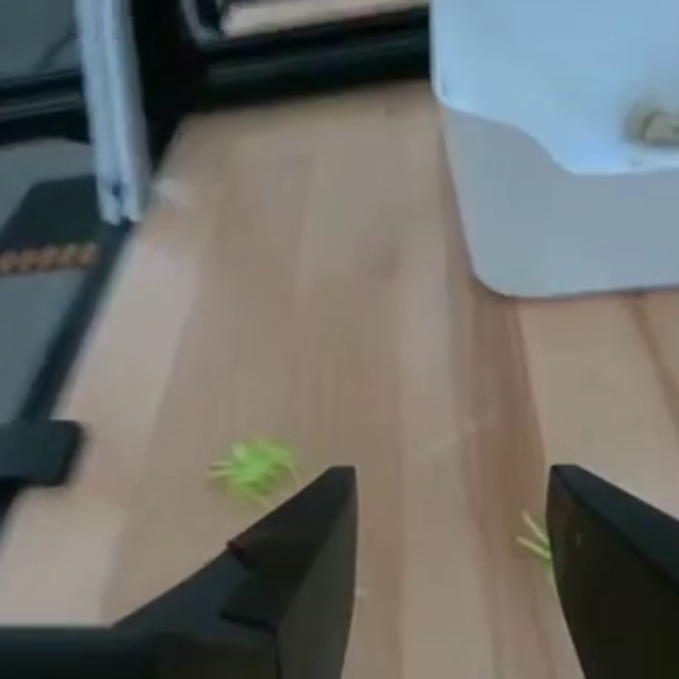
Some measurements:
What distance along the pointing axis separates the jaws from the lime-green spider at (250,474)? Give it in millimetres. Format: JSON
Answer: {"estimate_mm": 109}
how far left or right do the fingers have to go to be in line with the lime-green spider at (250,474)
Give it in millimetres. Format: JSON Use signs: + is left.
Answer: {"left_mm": 55}
